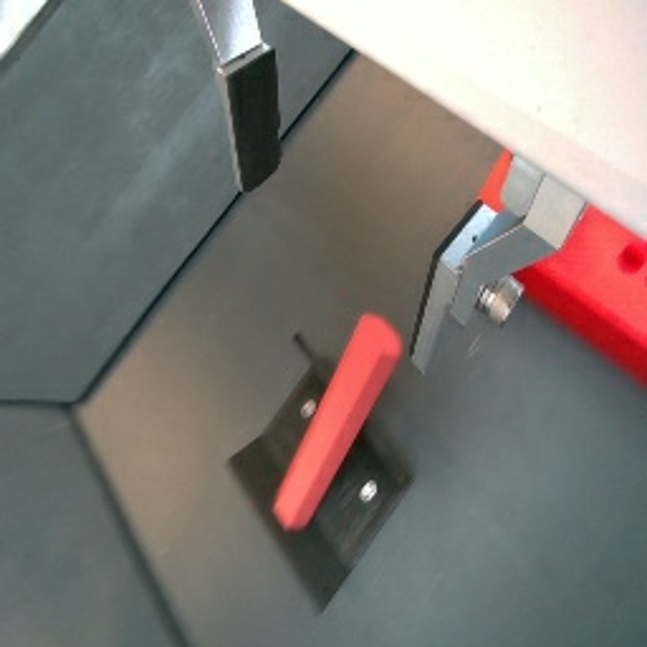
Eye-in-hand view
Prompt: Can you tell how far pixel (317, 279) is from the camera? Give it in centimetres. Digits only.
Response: 39.8

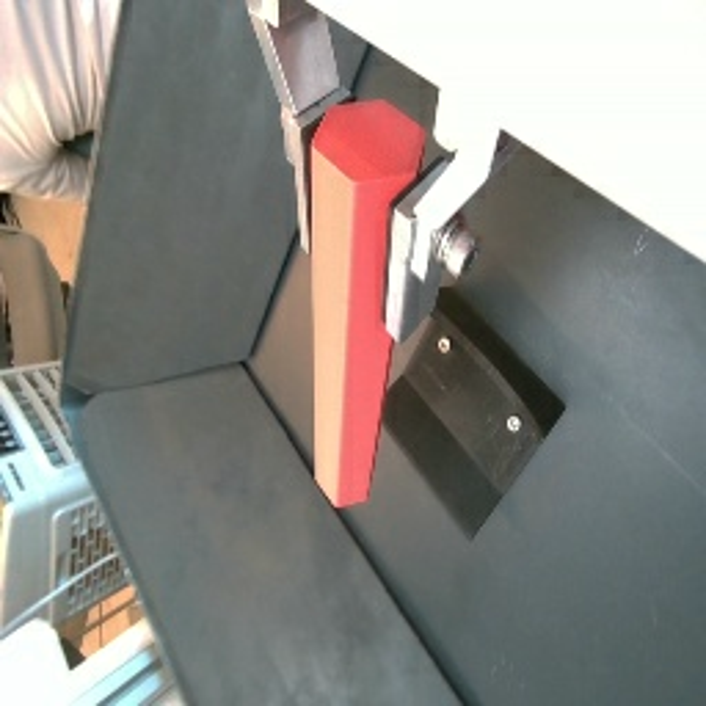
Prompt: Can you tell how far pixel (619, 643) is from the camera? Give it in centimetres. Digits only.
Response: 32.6

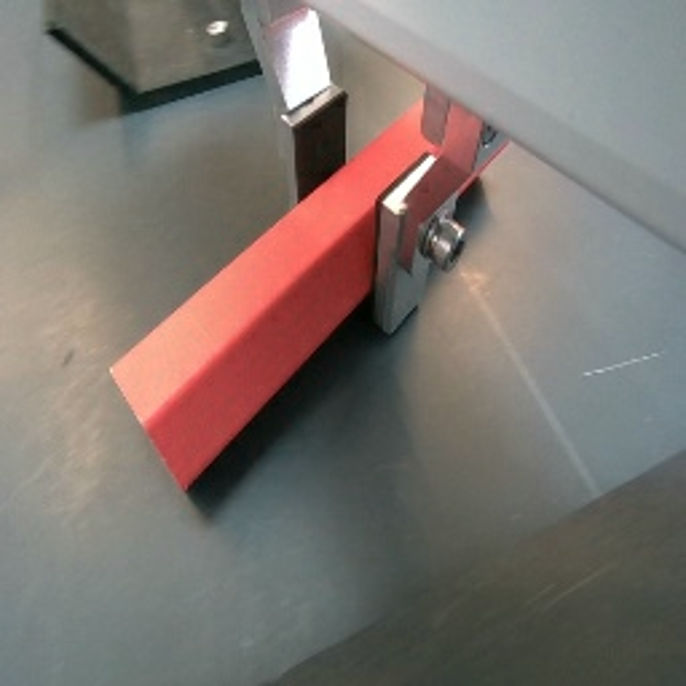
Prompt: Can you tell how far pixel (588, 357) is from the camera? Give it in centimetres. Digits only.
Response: 13.5

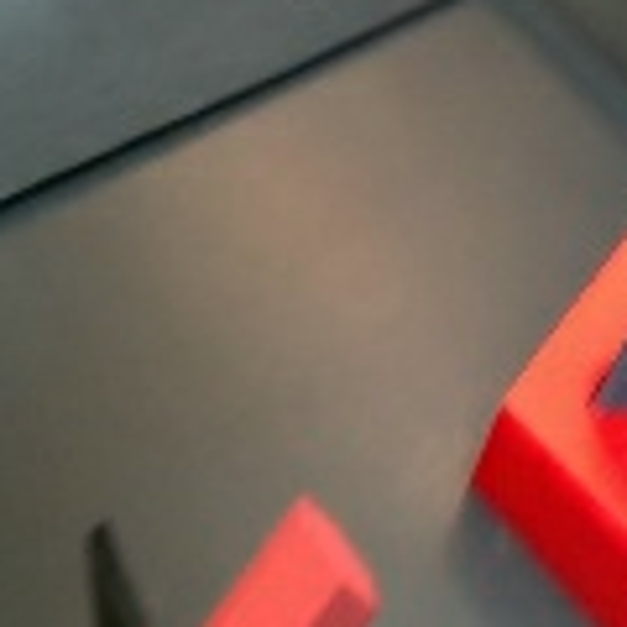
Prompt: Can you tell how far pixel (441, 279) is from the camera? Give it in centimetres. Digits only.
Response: 42.7

